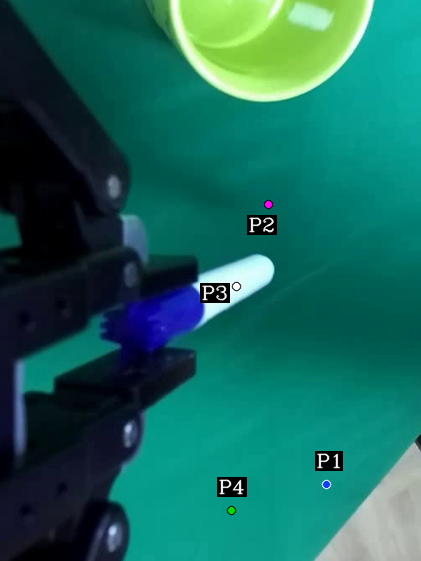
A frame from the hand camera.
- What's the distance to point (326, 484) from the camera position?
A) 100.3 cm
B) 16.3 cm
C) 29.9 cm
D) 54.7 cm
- D
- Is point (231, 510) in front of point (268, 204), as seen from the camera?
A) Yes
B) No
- B
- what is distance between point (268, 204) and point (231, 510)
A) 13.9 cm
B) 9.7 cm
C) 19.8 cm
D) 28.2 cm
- D
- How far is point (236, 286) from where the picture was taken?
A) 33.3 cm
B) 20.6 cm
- B
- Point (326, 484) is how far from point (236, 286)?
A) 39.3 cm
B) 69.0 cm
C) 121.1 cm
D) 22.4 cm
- A
